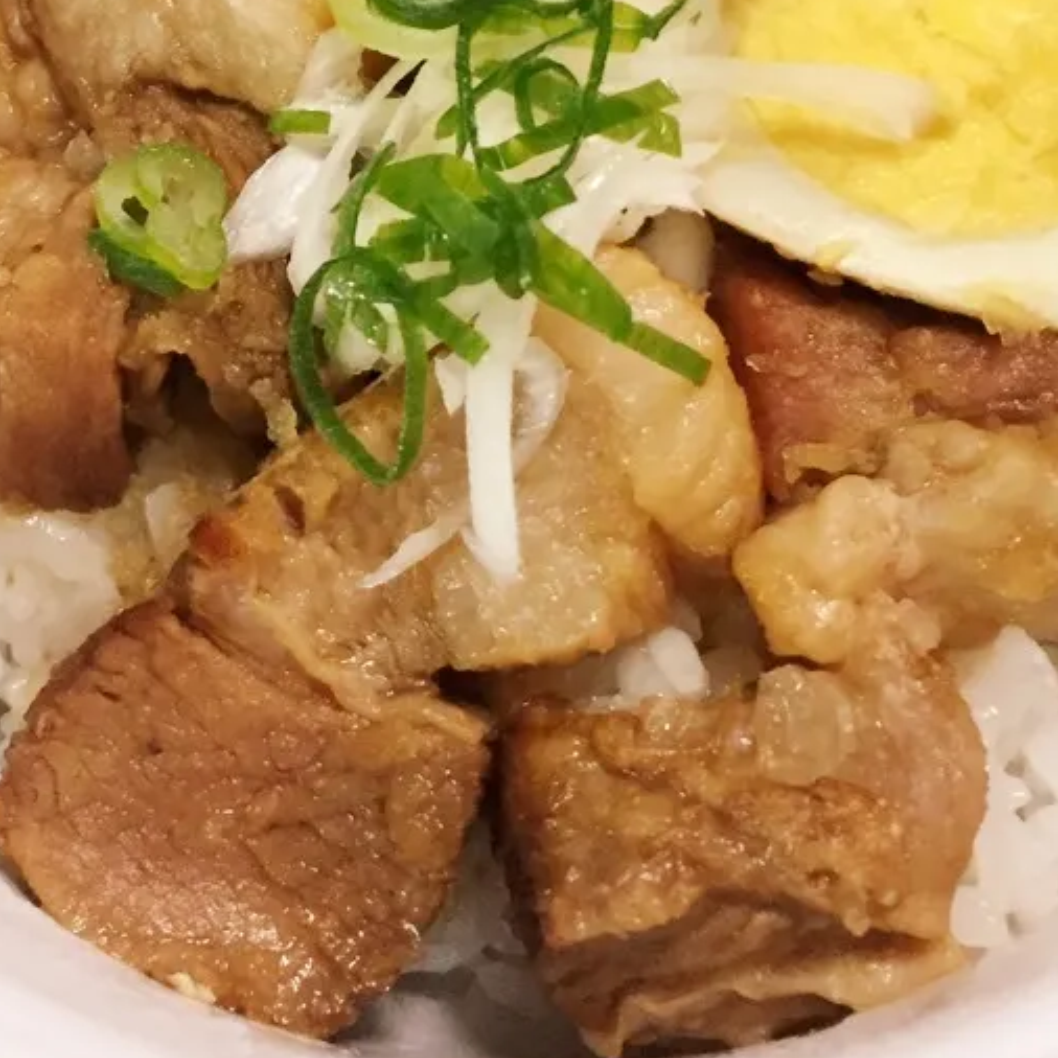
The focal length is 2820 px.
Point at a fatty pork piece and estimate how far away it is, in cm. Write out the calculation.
Position in the image: (327, 705)
Edges: (82, 931), (709, 341)
Span in pixels = sqrt((709 - 82)^2 + (931 - 341)^2) = 861 px
Actual span: about 5.7 cm
Depth = focal length * actual span / span in pixels = 2820 * 5.7 / 861 = 18.7 cm
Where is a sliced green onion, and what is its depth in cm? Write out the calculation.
Position in the image: (412, 358)
Edges: (341, 251), (383, 486)
Span in pixels = sqrt((383 - 341)^2 + (486 - 251)^2) = 239 px
Actual span: about 1.6 cm
Depth = focal length * actual span / span in pixels = 2820 * 1.6 / 239 = 18.9 cm
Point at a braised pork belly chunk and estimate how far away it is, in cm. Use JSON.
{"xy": [19, 153], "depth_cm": 21.4}
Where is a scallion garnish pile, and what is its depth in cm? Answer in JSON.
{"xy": [444, 166], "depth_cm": 18.9}
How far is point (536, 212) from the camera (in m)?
0.187
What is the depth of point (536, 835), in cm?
18.4
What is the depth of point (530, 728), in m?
0.187
